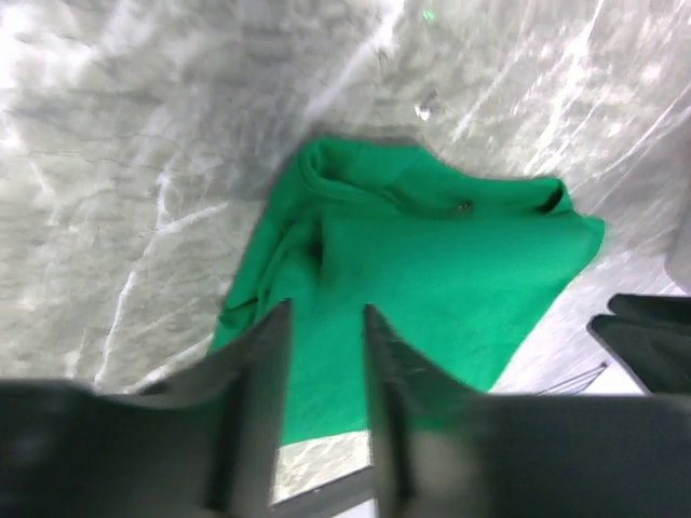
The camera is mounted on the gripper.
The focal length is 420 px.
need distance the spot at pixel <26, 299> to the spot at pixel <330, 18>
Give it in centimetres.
Close to 15.1 centimetres.
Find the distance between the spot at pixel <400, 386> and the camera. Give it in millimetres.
Somewhere near 77 millimetres.
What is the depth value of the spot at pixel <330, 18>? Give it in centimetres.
I'd estimate 14.1 centimetres.
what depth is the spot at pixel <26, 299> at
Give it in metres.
I'd estimate 0.157 metres.
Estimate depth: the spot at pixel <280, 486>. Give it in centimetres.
40.4 centimetres from the camera.
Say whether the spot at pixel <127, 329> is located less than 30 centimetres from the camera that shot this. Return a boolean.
True
